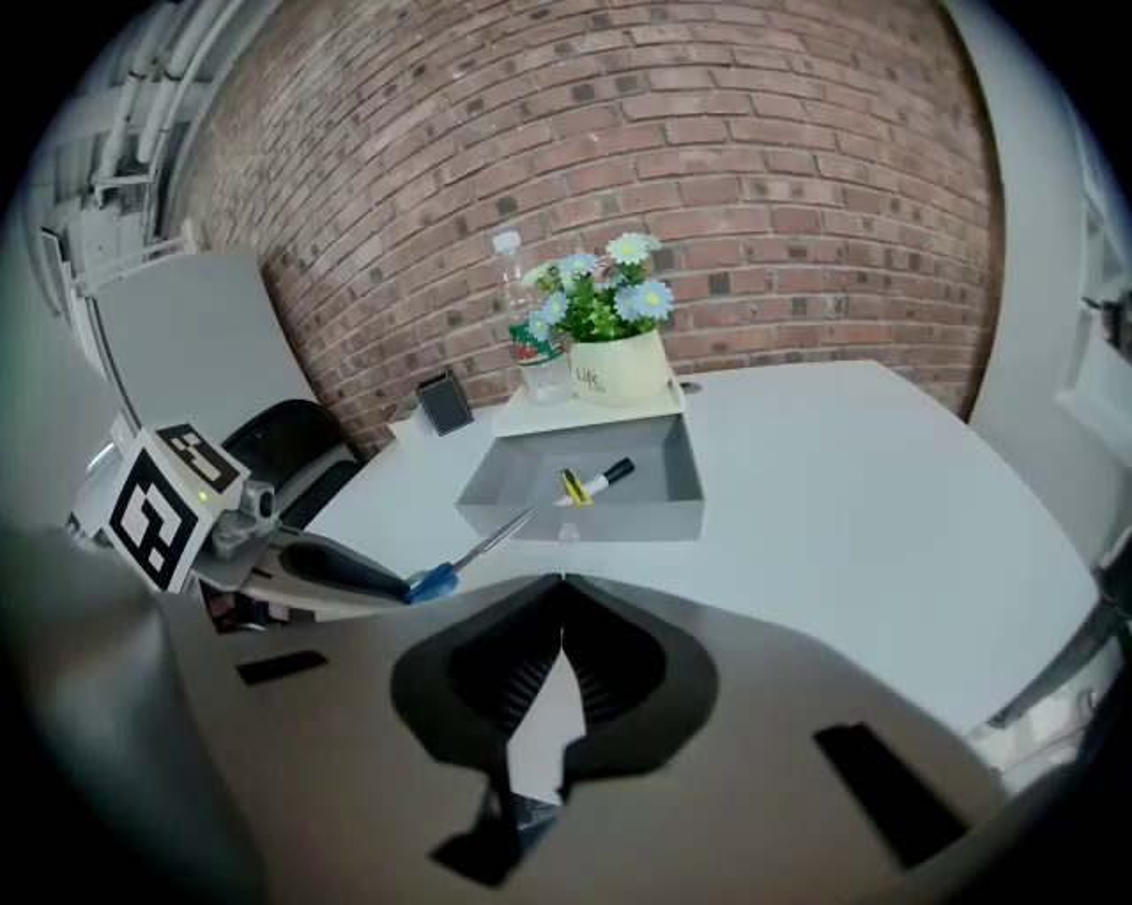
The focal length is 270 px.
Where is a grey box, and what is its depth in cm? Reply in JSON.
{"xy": [655, 504], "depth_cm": 20.4}
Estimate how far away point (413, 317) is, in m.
0.559
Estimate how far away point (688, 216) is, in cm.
36.8
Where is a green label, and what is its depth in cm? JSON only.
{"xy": [533, 350], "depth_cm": 32.7}
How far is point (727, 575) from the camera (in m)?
0.190
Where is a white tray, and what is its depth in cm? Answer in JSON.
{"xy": [520, 416], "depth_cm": 36.8}
